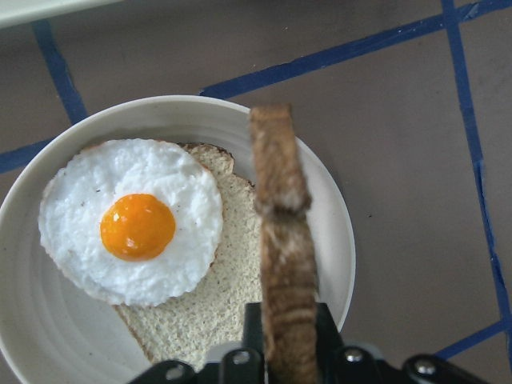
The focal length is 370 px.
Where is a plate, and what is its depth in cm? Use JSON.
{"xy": [62, 336], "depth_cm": 20.8}
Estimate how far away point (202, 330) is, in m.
0.22
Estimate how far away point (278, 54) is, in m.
0.22
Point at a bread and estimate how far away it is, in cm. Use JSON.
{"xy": [283, 200], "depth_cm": 12.0}
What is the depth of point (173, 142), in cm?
21.0
